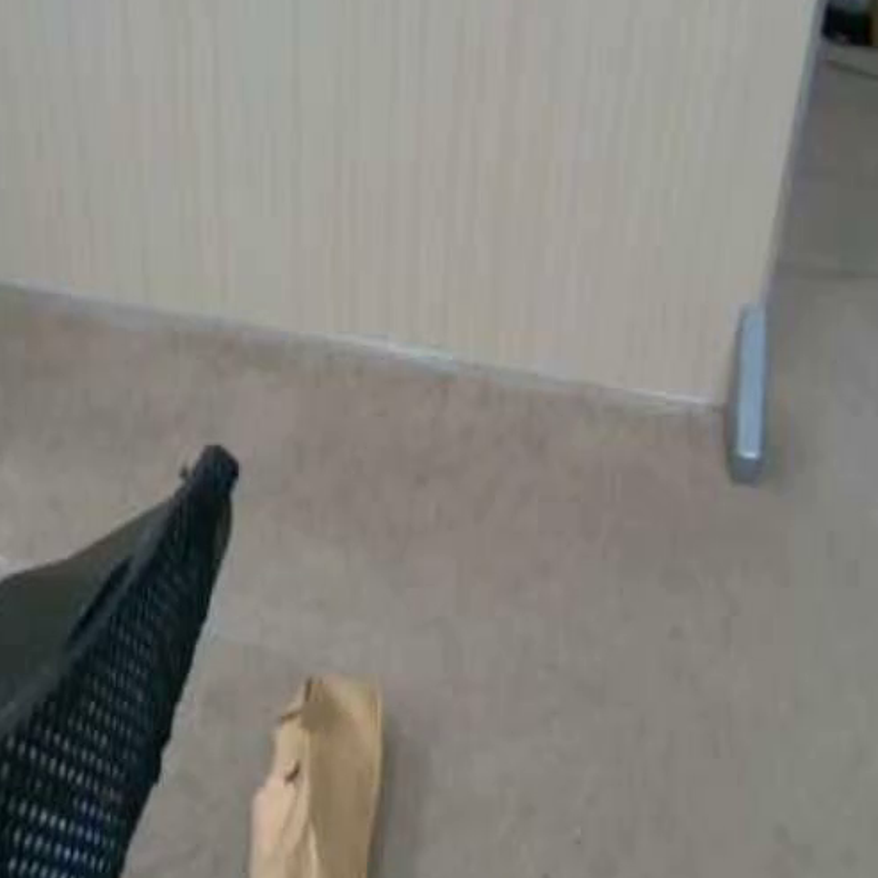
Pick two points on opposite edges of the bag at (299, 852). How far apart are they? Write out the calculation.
Real size: about 7.7 cm
Edges: (249, 848), (373, 858)
Size in pixels = sqrt((373 - 249)^2 + (858 - 848)^2) = 124 px
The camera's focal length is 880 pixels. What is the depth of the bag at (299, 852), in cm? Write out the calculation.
Distance = focal length * real size / size in pixels = 880 * 7.7 / 124 = 54.6 cm
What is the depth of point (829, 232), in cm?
175.1
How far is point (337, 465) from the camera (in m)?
0.92
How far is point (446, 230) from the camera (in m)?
1.05
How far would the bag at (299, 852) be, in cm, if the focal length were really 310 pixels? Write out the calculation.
Distance = focal length * real size / size in pixels = 310 * 7.7 / 124 = 19.2 cm
